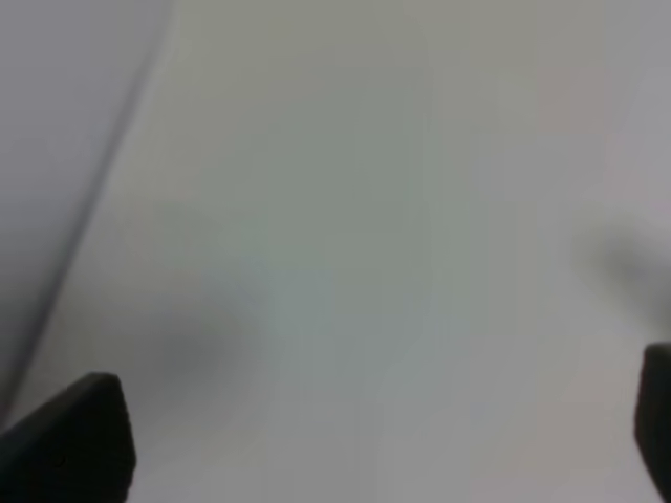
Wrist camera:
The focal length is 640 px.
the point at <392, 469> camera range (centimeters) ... 33
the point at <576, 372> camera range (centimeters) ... 35
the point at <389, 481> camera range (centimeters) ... 33
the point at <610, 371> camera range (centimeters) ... 35
